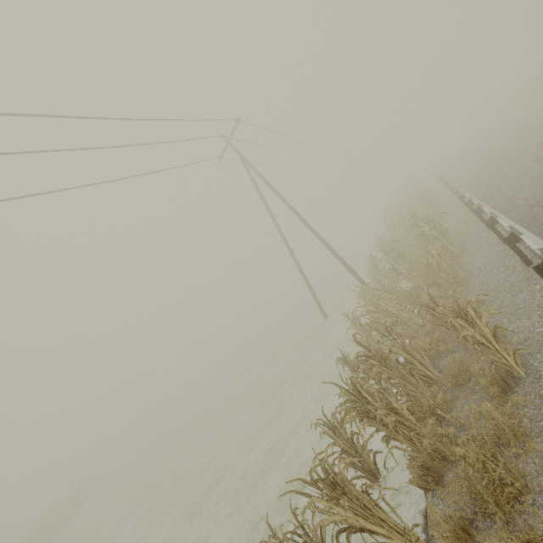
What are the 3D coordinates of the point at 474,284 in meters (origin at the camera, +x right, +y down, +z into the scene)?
(5.76, 0.37, 7.70)

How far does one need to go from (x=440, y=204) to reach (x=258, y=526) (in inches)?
690

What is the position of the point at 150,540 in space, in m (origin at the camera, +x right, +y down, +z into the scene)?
(-5.20, 11.56, 11.69)

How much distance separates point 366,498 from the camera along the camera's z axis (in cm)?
386

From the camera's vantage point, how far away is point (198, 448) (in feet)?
55.6

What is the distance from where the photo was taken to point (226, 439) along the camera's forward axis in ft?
48.4

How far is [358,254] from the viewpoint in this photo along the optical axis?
34156mm

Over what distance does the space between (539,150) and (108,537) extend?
29.9 m

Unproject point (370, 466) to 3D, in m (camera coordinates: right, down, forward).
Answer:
(1.86, 3.66, 5.11)

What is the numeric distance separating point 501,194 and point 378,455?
11.5 meters

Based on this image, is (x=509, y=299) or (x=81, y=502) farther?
(x=81, y=502)

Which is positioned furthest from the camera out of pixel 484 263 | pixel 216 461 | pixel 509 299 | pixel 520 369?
pixel 216 461

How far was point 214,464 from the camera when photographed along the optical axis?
43.7 feet

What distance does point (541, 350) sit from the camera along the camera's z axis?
14.9ft

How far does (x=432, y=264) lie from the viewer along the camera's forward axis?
8.62 metres

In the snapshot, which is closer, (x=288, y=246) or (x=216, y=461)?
(x=216, y=461)

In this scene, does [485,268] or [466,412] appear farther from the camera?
[485,268]

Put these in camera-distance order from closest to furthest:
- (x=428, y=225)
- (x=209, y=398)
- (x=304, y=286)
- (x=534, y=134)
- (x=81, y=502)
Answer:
(x=428, y=225)
(x=534, y=134)
(x=209, y=398)
(x=81, y=502)
(x=304, y=286)

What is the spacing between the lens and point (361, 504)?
12.5ft

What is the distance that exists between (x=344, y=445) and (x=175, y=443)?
2151cm

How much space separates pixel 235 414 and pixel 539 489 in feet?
53.2

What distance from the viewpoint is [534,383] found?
4.21 metres
